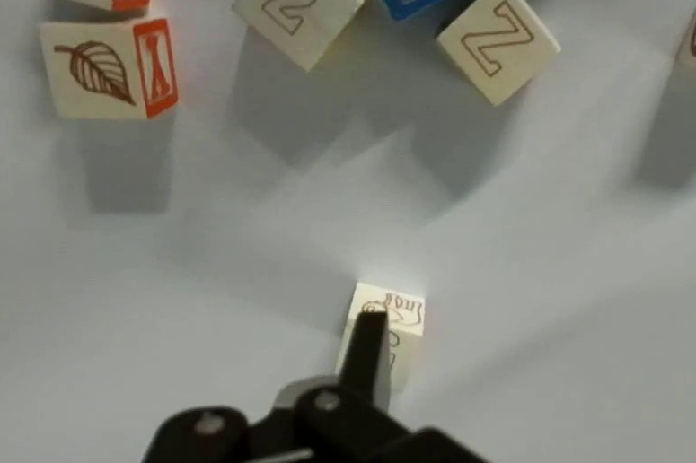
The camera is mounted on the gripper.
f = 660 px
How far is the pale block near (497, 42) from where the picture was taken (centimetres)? 20.7
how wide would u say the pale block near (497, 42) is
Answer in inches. 1.1
